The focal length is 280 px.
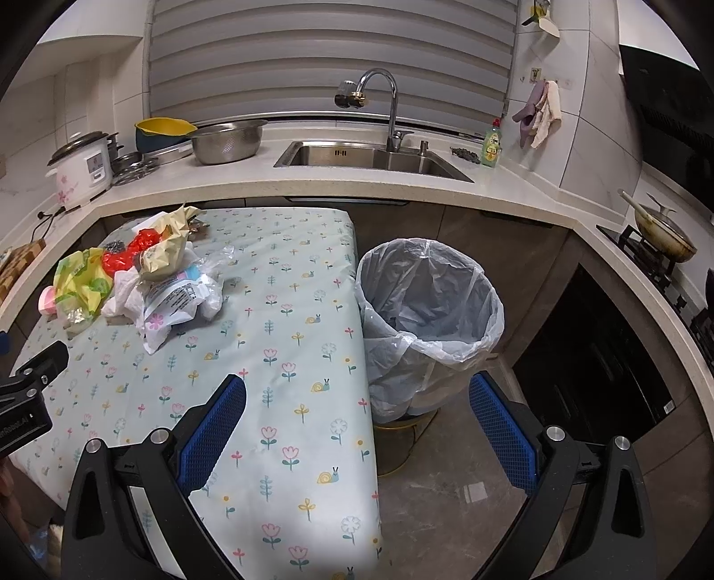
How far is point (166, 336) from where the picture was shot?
0.951 feet

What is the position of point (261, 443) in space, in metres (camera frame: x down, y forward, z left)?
(0.135, 0.224, 0.091)

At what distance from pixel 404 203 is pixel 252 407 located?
0.565m

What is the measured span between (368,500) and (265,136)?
3.960 feet

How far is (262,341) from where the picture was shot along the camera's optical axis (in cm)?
31.5

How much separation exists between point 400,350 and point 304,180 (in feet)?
1.474

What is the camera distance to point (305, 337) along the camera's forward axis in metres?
0.326

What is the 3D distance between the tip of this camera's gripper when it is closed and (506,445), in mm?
75

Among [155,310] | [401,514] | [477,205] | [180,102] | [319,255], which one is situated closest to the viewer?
[155,310]

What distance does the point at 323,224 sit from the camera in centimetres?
55.1

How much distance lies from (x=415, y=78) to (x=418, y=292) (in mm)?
974

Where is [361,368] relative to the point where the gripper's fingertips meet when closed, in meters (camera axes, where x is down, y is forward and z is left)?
(0.040, 0.173, -0.002)

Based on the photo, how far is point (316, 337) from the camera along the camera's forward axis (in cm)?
32.7

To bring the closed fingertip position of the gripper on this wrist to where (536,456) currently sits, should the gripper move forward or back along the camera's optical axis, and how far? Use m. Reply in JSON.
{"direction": "back", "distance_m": 0.070}

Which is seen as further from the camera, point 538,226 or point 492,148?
point 492,148

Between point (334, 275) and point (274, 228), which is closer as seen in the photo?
point (334, 275)

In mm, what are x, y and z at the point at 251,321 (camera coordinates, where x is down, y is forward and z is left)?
(28, 336, 138)

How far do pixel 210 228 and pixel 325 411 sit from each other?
1.549 feet

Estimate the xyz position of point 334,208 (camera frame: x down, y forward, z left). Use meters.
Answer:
(-0.220, 0.637, 0.056)

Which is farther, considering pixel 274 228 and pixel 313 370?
pixel 274 228

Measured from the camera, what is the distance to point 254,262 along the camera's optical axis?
43.4 cm

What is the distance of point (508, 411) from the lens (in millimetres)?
80

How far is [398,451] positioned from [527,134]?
4.311 ft

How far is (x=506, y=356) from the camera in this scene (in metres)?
1.145

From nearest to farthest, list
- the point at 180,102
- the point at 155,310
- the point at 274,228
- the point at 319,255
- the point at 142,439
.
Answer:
the point at 142,439 < the point at 155,310 < the point at 319,255 < the point at 274,228 < the point at 180,102

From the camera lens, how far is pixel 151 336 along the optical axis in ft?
0.904

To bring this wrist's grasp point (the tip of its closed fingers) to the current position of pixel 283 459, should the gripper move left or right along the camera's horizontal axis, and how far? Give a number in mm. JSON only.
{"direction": "left", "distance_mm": 70}
